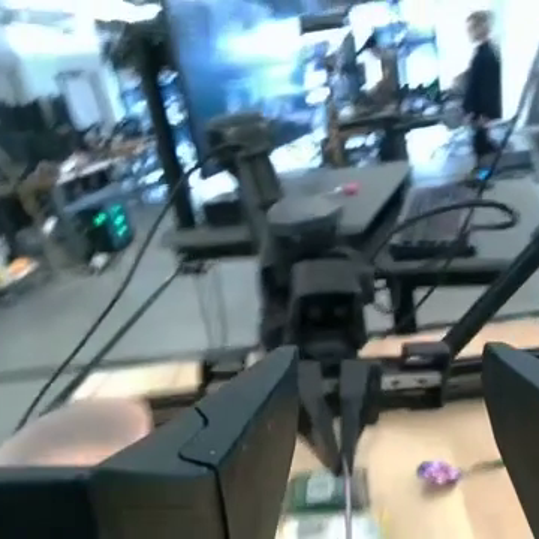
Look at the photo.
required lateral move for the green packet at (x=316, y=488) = left
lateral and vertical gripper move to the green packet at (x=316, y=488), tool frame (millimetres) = 35 left, 290 down
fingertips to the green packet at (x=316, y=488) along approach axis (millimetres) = 262
